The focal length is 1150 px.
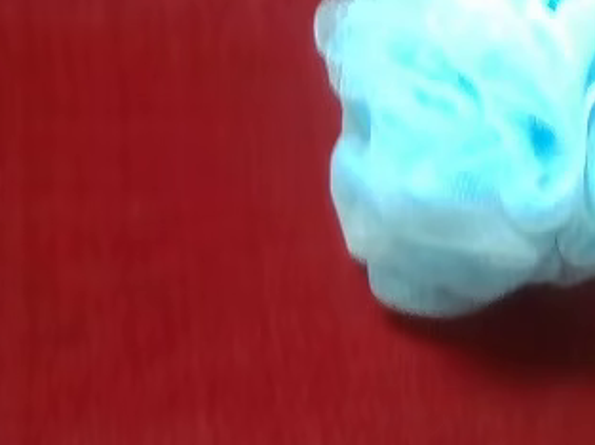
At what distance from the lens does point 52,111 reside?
1.459 feet

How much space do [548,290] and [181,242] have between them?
0.13 m

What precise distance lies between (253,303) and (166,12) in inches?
5.51

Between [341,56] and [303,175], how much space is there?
0.262 feet

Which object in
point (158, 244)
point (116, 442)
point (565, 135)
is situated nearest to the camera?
point (565, 135)

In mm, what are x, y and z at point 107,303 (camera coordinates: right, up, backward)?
(-66, -28, -400)

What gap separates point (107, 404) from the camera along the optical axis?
0.38 meters

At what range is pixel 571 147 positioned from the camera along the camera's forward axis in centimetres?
33.4

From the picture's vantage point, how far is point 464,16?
0.34 metres

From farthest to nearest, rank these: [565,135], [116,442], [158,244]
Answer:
[158,244] > [116,442] > [565,135]

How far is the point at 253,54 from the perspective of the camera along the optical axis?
0.47 meters

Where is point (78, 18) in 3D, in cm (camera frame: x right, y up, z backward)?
(-8.8, 8.2, -47.2)

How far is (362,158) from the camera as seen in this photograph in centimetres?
36.0

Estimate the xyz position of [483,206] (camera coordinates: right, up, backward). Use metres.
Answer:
(0.054, 0.005, -0.338)

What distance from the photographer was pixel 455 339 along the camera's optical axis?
400 millimetres

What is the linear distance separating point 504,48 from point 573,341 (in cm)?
11.9

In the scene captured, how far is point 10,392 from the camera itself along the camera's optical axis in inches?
14.93

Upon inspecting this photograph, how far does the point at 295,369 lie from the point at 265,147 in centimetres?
9.4

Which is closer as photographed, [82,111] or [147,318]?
[147,318]

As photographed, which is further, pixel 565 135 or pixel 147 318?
pixel 147 318

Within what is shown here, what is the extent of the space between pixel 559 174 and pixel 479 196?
0.076 ft

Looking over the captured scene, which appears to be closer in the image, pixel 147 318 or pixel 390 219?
pixel 390 219

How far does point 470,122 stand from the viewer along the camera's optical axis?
1.112 feet
